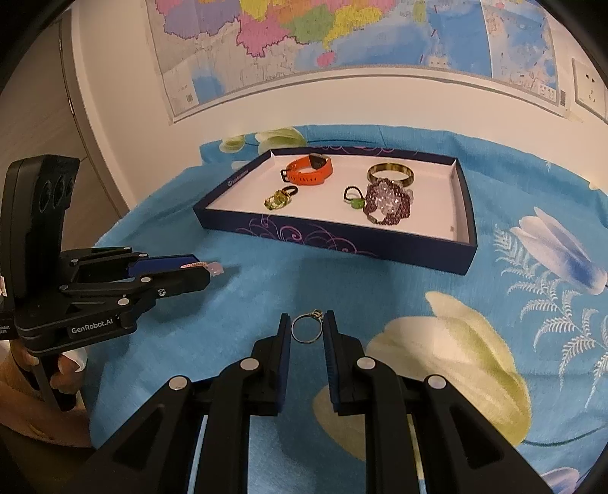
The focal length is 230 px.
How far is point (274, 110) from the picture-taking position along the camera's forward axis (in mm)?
403

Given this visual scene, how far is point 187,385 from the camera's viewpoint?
64mm

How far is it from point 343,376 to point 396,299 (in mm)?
95

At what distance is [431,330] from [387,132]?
12.95 inches

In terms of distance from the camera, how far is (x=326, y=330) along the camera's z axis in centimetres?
10.4

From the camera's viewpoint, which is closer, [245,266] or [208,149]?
[245,266]

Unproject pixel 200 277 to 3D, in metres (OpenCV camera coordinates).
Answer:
(-0.074, 0.010, 0.154)

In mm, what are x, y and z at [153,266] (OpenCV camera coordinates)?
(-119, 3, 155)

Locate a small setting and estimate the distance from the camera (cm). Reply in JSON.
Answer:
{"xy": [308, 328], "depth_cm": 15.3}

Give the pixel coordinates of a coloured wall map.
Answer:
(304,46)

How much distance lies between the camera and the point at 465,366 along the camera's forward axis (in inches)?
4.18

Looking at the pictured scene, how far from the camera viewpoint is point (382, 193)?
228 millimetres

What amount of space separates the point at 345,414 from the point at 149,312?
8.17 inches

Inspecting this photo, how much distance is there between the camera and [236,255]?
223 mm

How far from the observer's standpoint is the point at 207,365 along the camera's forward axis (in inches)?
5.65

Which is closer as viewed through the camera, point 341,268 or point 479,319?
point 479,319

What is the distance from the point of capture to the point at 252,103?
408 millimetres

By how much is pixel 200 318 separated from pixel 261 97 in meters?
0.444

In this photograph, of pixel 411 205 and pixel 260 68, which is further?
pixel 260 68
